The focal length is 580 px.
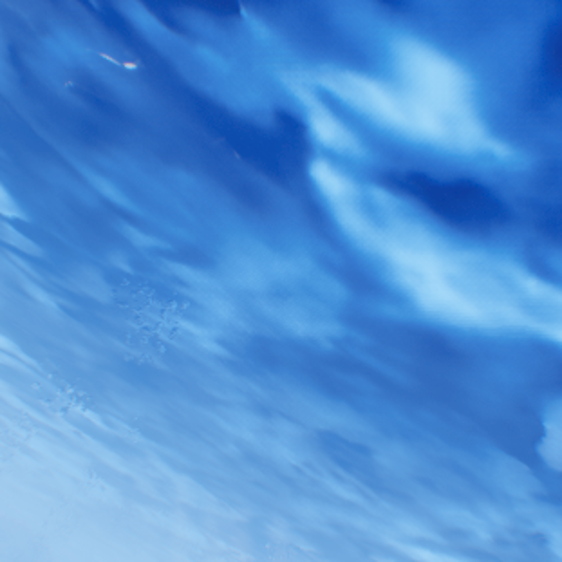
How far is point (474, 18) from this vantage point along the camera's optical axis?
6679 millimetres

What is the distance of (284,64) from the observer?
8.11 metres

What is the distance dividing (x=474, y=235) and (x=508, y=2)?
327cm

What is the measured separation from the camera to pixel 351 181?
9030 millimetres

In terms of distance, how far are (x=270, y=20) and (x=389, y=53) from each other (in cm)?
162

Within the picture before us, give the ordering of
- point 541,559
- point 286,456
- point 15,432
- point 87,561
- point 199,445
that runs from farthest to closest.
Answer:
1. point 87,561
2. point 15,432
3. point 199,445
4. point 286,456
5. point 541,559

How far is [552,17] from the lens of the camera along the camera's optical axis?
20.8 ft

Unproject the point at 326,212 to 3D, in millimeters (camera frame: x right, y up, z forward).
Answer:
(742, 1092, 9713)

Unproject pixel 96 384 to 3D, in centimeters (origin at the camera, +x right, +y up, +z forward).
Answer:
(-675, -384, 2081)

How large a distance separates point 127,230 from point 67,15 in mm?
4596

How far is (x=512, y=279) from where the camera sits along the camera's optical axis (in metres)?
8.99

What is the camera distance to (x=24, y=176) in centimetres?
1294

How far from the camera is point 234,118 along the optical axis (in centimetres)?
916

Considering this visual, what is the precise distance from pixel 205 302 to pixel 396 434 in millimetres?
5661

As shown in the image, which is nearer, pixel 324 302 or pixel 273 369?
pixel 324 302

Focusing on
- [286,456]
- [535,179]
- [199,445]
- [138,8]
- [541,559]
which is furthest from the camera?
[199,445]

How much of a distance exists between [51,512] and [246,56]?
181ft

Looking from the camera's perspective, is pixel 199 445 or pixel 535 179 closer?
pixel 535 179

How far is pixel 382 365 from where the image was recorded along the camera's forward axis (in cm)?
1214

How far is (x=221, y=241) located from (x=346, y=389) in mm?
4719

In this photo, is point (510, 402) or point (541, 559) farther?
point (541, 559)

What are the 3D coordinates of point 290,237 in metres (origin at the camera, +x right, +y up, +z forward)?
(0.16, 0.74, 10.54)

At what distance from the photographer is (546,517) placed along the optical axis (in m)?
13.7
